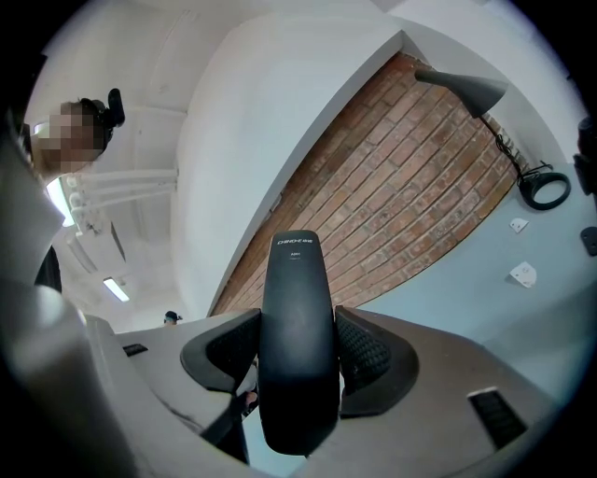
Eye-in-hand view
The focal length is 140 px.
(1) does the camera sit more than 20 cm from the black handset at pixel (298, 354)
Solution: No
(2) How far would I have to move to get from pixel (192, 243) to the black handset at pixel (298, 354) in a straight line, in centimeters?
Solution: ~171.3 cm
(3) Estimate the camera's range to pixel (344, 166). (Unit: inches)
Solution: Somewhere near 20.6 in.
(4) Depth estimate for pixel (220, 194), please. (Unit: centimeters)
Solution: Depth: 81.3 cm.
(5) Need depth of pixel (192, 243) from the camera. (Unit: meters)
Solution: 1.341 m, roughly.
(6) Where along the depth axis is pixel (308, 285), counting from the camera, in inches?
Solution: Depth: 4.0 in.
